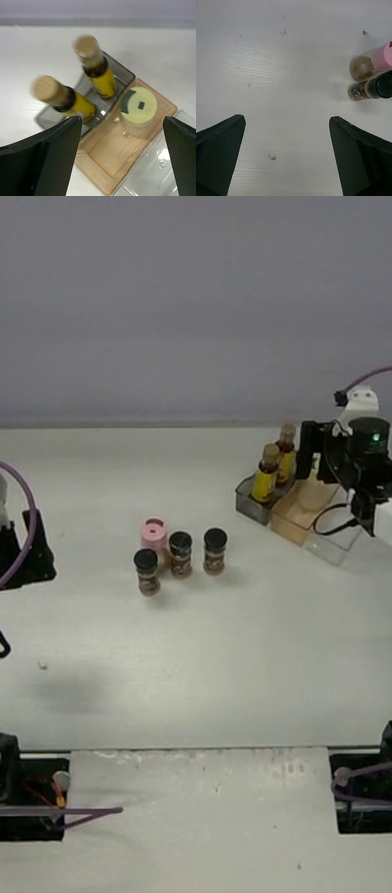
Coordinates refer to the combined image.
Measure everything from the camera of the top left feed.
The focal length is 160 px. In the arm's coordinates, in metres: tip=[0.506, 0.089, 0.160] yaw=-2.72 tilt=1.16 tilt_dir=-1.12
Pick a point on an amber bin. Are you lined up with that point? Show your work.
Amber bin: at (110, 163)
Going straight down, the gripper lands at: (128, 133)
Gap right in the image ≈ -0.032 m
Gap up in the image ≈ -0.050 m
Image right, in the arm's axes = (cos(yaw), sin(yaw)) = (cos(-2.72), sin(-2.72)) = (-0.912, -0.409)
Image up, in the arm's axes = (-sin(yaw), cos(yaw)) = (0.409, -0.912)
Move = gap right × image right + gap up × image up = -0.032 × (-0.912, -0.409) + (-0.050) × (0.409, -0.912) = (0.009, 0.059) m
Goal = tip + move = (0.506, 0.089) + (0.009, 0.059) = (0.515, 0.148) m
Length of the move = √(0.009² + 0.059²) = 0.060 m
Lined up (within 0.02 m)? 0.060 ≥ 0.02, so no
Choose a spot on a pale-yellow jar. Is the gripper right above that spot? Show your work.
Pale-yellow jar: at (139, 107)
Going straight down, the gripper lands at: (128, 133)
Gap right in the image ≈ 0.018 m
Gap up in the image ≈ 0.023 m
Image right, in the arm's axes = (cos(yaw), sin(yaw)) = (cos(-2.72), sin(-2.72)) = (-0.912, -0.409)
Image up, in the arm's axes = (-sin(yaw), cos(yaw)) = (0.409, -0.912)
Move = gap right × image right + gap up × image up = 0.018 × (-0.912, -0.409) + 0.023 × (0.409, -0.912) = (-0.007, -0.028) m
Goal = tip + move = (0.506, 0.089) + (-0.007, -0.028) = (0.499, 0.061) m
Length of the move = √((-0.007)² + (-0.028)²) = 0.029 m
Lined up (within 0.02 m)? 0.029 ≥ 0.02, so no
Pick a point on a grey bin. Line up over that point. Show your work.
Grey bin: at (125, 75)
Going straight down, the gripper lands at: (128, 133)
Gap right in the image ≈ -0.002 m
Gap up in the image ≈ 0.091 m
Image right, in the arm's axes = (cos(yaw), sin(yaw)) = (cos(-2.72), sin(-2.72)) = (-0.912, -0.409)
Image up, in the arm's axes = (-sin(yaw), cos(yaw)) = (0.409, -0.912)
Move = gap right × image right + gap up × image up = -0.002 × (-0.912, -0.409) + 0.091 × (0.409, -0.912) = (0.039, -0.082) m
Goal = tip + move = (0.506, 0.089) + (0.039, -0.082) = (0.545, 0.007) m
Length of the move = √(0.039² + (-0.082)²) = 0.091 m
Lined up to begin with (within 0.02 m)? 0.091 ≥ 0.02, so no
